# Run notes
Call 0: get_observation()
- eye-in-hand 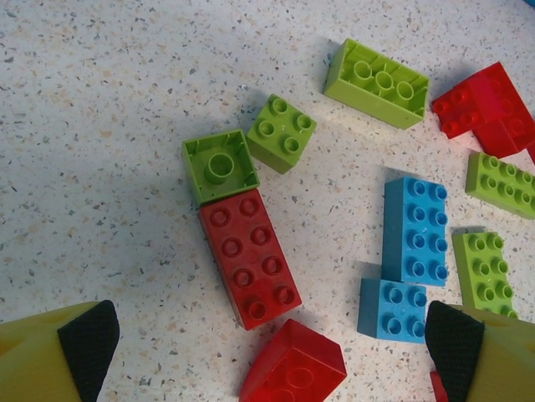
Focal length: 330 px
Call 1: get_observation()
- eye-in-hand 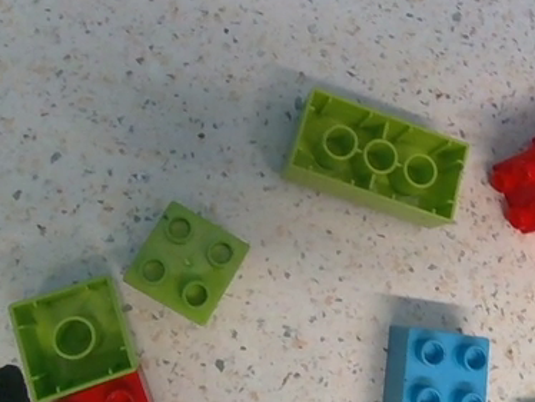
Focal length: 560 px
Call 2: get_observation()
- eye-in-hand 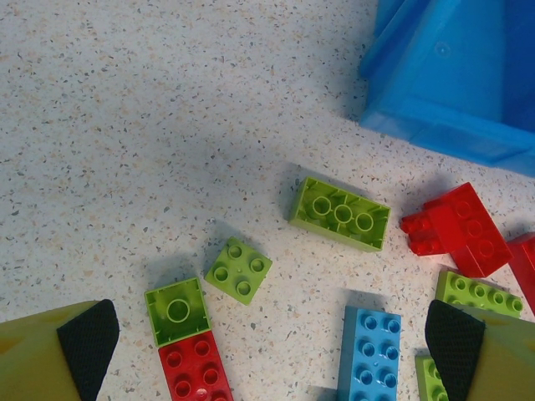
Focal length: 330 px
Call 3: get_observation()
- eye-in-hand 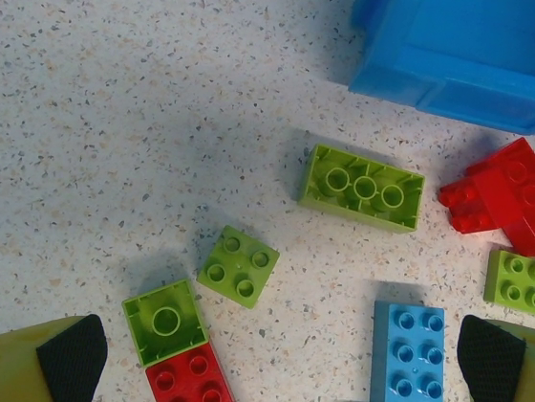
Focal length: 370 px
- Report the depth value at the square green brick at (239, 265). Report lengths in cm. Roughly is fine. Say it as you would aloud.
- Eighteen centimetres.
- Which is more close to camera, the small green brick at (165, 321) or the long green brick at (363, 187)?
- The small green brick.
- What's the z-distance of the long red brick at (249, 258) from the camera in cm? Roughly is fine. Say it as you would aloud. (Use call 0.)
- Sixteen centimetres.
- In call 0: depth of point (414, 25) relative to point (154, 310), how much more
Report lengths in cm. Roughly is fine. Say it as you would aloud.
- Nine centimetres.
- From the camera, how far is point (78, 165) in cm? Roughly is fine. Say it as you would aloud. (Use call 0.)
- Sixteen centimetres.
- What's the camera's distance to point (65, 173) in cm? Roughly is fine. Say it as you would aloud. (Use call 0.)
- Sixteen centimetres.
